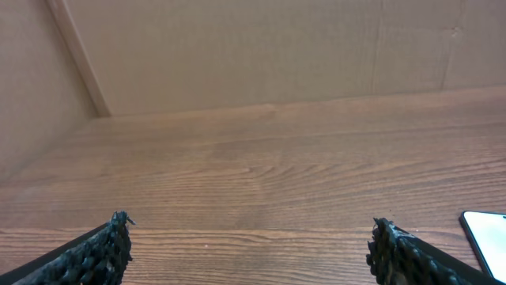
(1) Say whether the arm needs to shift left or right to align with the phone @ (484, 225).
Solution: right
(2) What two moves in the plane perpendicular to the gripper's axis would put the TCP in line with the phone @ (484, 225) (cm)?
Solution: right by 23.7 centimeters; down by 11.8 centimeters
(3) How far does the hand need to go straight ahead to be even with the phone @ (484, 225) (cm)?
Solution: 12.7 centimeters
